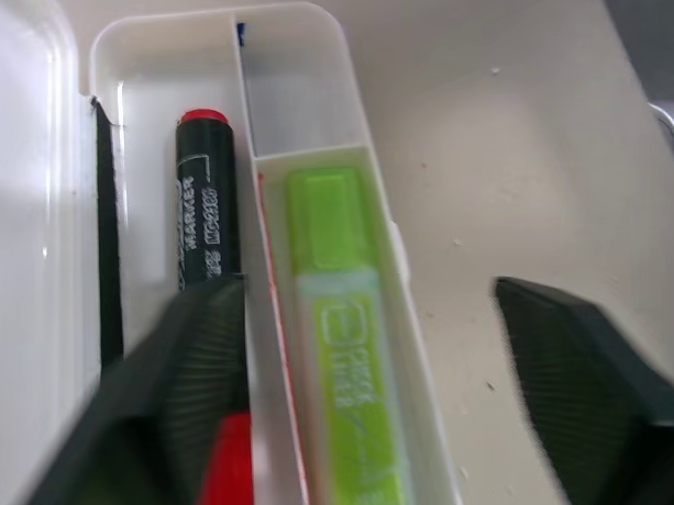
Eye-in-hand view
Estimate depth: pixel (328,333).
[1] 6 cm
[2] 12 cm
2
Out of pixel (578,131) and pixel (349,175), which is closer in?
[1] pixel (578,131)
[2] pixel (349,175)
2
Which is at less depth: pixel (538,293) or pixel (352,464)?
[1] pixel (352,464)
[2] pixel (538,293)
2
